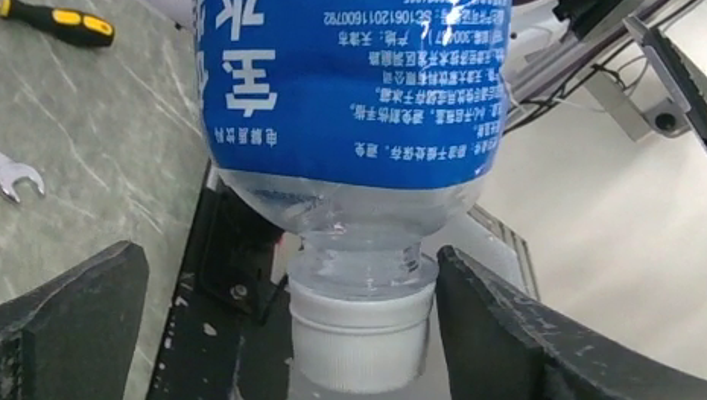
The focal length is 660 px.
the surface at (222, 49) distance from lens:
109 mm
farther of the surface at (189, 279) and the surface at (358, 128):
the surface at (189, 279)
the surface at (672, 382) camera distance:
78 mm
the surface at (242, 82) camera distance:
108 mm
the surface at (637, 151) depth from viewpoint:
1189 mm
